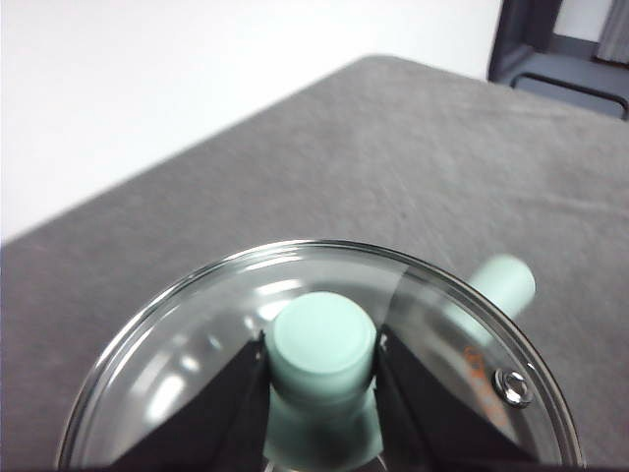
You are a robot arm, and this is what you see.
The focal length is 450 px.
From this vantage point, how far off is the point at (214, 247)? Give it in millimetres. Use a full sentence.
Measured from the camera, the point at (214, 247) is 443 millimetres away.
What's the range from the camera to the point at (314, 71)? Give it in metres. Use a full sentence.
The z-distance from the camera to the point at (314, 71) is 0.72 metres.
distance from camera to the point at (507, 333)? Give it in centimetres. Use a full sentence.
The point at (507, 333) has a depth from the camera of 17 centimetres.
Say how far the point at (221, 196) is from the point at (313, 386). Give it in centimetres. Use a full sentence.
In the real scene, the point at (221, 196) and the point at (313, 386) are separated by 42 centimetres, point to point.
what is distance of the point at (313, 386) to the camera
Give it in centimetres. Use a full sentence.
Along the camera's viewing axis, the point at (313, 386) is 11 centimetres out.
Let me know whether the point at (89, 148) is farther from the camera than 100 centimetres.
no
